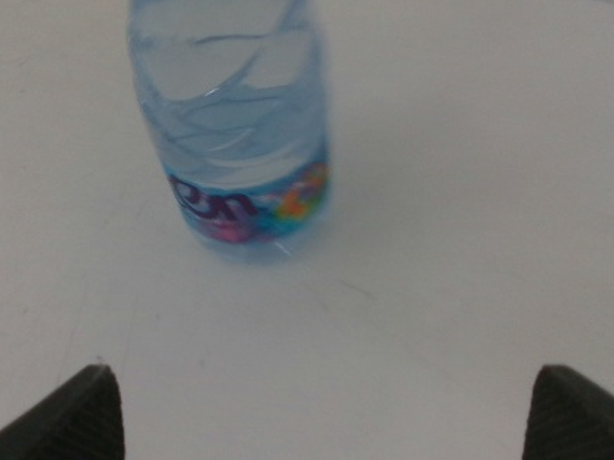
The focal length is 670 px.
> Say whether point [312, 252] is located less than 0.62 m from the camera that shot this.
Yes.
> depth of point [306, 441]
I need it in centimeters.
25.2 cm.
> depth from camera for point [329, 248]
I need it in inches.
12.0 in.
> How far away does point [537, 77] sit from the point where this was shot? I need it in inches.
13.9 in.
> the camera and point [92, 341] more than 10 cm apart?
Yes.
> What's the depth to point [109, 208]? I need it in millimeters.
323 mm.
